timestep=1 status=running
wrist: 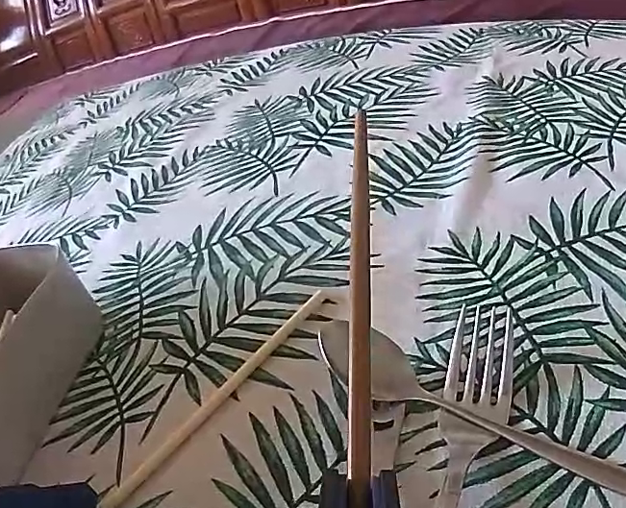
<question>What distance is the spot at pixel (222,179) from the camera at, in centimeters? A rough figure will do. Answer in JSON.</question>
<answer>{"estimate_cm": 43}</answer>
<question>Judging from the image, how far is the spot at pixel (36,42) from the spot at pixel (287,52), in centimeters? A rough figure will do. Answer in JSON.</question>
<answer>{"estimate_cm": 135}</answer>
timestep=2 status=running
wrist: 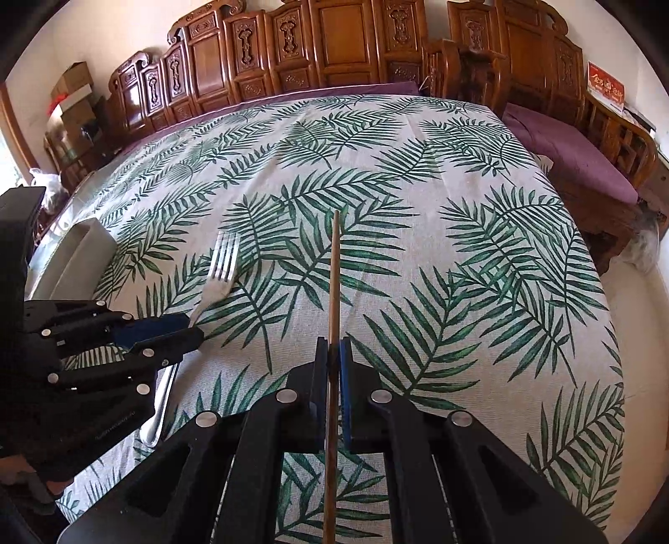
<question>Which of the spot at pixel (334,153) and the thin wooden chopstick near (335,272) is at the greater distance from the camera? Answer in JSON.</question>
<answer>{"estimate": "spot at pixel (334,153)"}</answer>
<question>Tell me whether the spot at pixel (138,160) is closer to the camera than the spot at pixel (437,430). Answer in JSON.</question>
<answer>{"estimate": false}</answer>
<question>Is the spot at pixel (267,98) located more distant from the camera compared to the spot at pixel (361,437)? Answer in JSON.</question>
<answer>{"estimate": true}</answer>
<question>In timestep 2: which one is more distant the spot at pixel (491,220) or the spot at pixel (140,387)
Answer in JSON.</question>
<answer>{"estimate": "spot at pixel (491,220)"}</answer>
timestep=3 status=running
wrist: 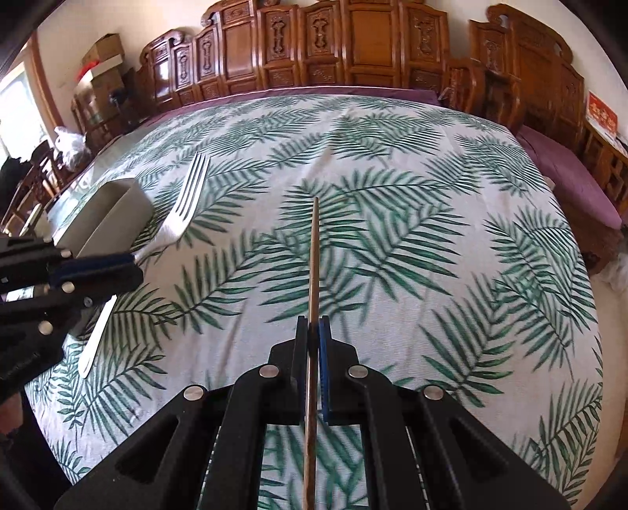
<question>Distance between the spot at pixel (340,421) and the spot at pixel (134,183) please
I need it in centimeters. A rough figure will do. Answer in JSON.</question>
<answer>{"estimate_cm": 31}</answer>
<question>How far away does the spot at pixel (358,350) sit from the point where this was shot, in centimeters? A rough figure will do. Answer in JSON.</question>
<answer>{"estimate_cm": 14}</answer>
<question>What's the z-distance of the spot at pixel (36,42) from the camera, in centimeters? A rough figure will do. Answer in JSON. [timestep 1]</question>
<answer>{"estimate_cm": 160}</answer>
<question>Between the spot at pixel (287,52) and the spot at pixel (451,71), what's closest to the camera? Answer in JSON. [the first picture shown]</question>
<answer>{"estimate": "spot at pixel (451,71)"}</answer>
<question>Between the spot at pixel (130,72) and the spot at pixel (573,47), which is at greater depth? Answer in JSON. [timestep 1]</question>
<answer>{"estimate": "spot at pixel (130,72)"}</answer>
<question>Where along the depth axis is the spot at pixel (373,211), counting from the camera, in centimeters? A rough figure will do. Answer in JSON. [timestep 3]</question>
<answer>{"estimate_cm": 21}</answer>
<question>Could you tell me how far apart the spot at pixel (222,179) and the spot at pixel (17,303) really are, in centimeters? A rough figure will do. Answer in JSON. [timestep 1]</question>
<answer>{"estimate_cm": 17}</answer>
